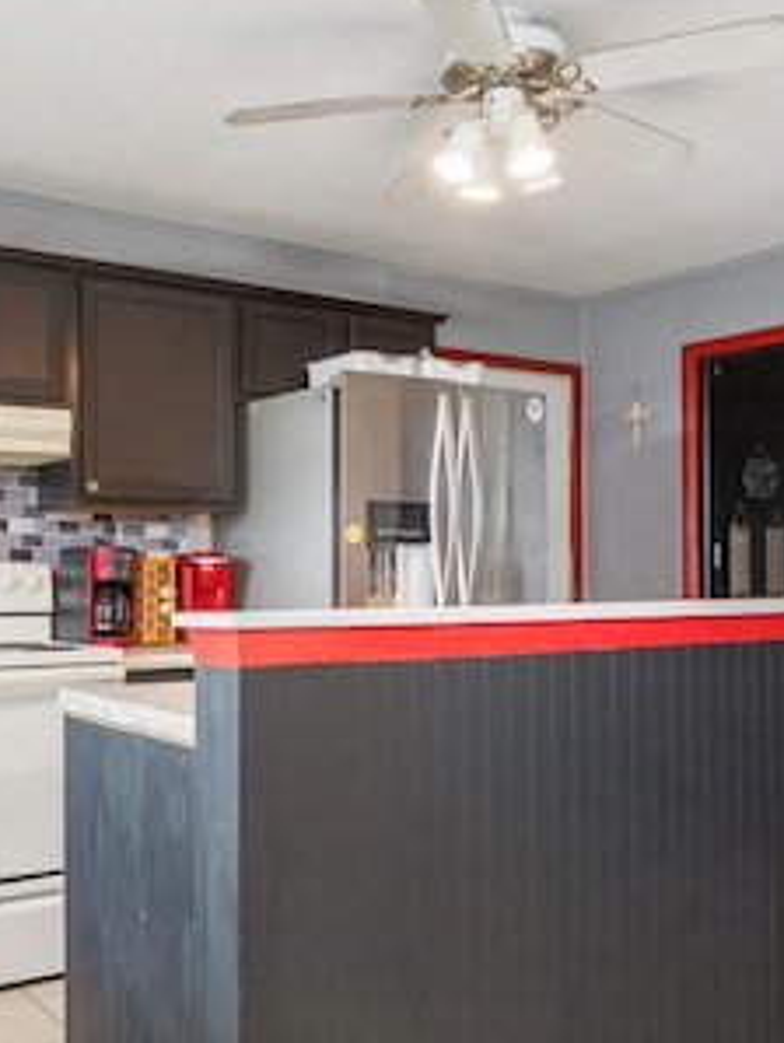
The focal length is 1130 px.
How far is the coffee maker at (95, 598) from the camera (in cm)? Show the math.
Edge pixels: (94, 542), (94, 641)
Real size ~ 34.1 cm
Size in pixels = 641 - 542 = 99 px
Distance from the camera = focal length * real size / size in pixels = 1130 * 34.1 / 99 = 389.2 cm
